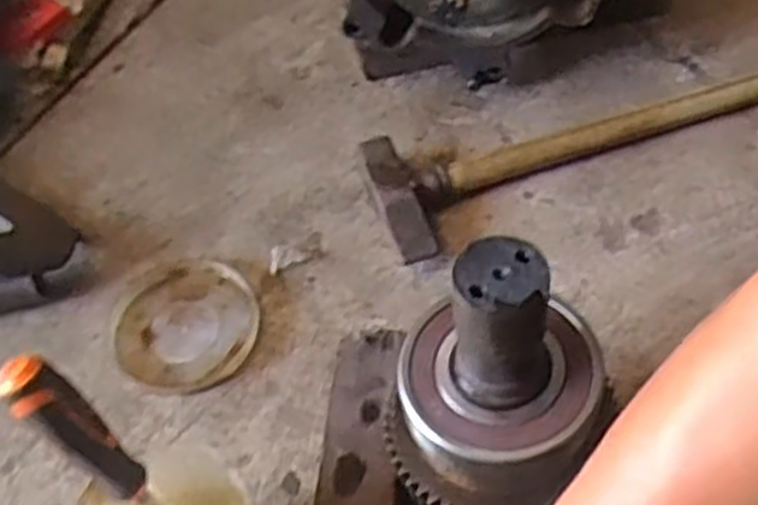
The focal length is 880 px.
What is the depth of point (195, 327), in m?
0.685
